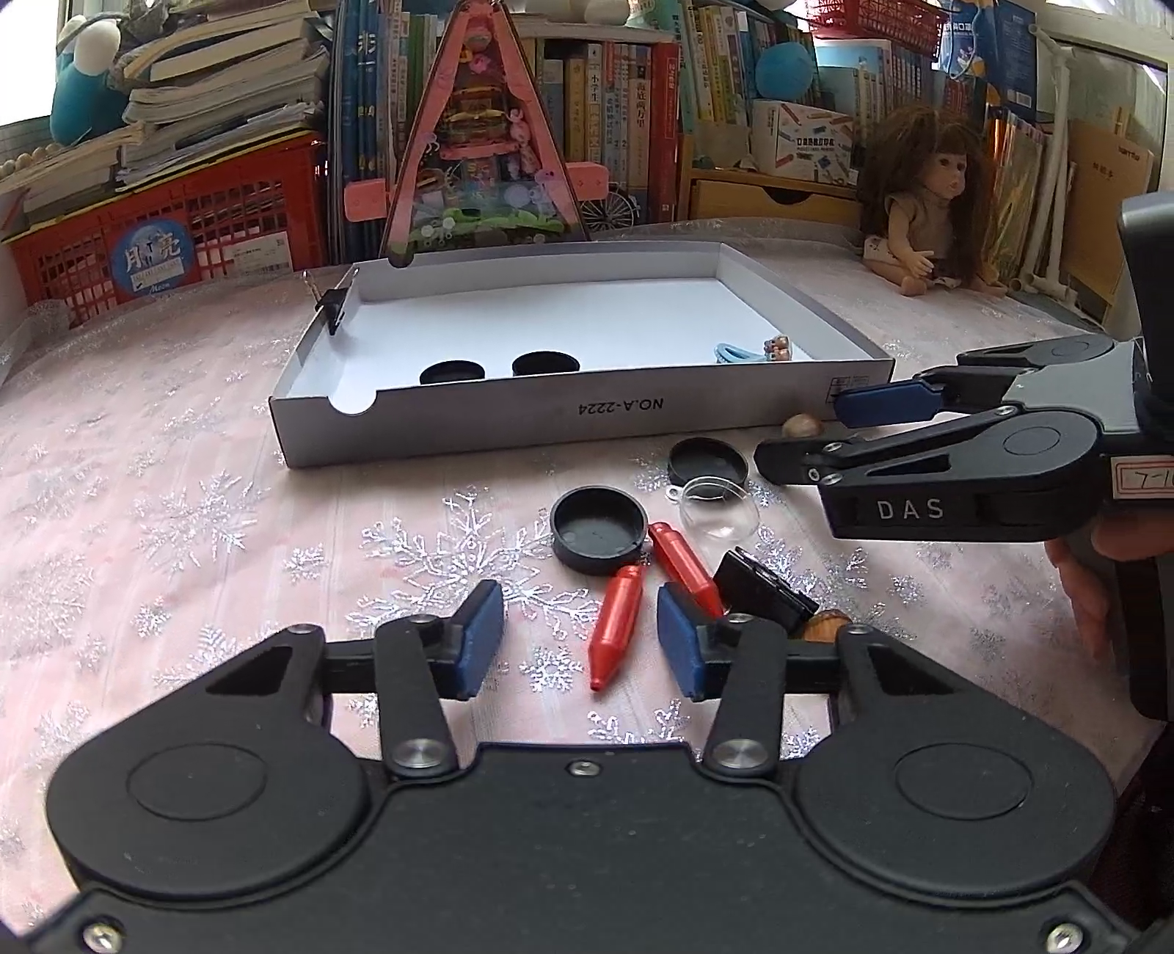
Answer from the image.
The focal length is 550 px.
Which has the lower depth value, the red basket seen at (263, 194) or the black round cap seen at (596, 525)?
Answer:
the black round cap
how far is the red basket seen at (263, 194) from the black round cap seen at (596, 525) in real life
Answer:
456 millimetres
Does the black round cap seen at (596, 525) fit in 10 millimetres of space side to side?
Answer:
no
